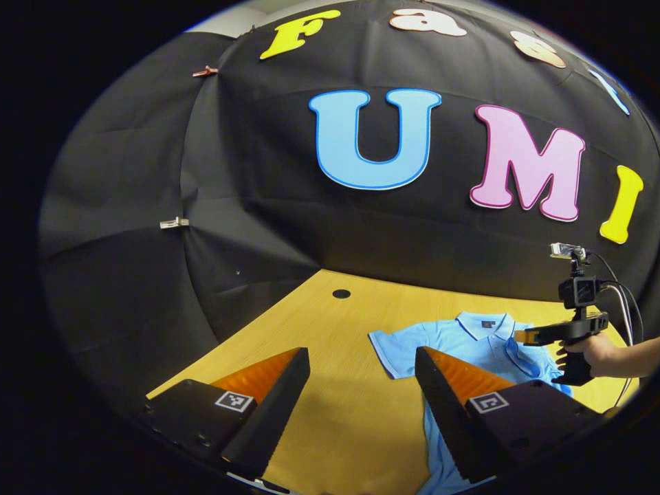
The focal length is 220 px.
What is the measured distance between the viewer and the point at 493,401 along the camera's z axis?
48 mm

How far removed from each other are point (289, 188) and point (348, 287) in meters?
0.38

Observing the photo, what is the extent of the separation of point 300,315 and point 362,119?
22.28 inches

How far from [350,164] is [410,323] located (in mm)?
464

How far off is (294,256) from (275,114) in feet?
1.73

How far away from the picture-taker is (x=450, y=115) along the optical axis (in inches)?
14.75

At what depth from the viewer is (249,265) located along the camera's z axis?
2.390ft

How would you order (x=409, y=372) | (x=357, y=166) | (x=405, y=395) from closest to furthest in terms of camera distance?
(x=405, y=395) → (x=409, y=372) → (x=357, y=166)

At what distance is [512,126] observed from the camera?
1.015ft

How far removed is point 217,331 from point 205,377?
47.5 centimetres

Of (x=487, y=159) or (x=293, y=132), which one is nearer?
(x=487, y=159)

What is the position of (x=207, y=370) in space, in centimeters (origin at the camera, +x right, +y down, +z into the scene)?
(-24.7, 25.3, 30.8)

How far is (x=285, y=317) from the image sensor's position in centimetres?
50.5

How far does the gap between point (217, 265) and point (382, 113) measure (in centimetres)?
70.9

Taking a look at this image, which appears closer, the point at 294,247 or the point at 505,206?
the point at 505,206

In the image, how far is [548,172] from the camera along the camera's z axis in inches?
12.02

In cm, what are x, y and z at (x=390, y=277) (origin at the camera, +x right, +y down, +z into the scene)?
(19.0, 10.8, 67.8)

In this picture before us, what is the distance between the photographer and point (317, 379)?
319mm

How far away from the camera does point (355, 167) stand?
0.53 metres

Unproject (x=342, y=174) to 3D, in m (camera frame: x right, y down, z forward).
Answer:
(0.025, -0.214, 0.548)

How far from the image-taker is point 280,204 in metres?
0.67

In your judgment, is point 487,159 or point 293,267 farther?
point 293,267

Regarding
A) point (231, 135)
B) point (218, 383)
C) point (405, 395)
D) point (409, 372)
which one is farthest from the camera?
point (231, 135)
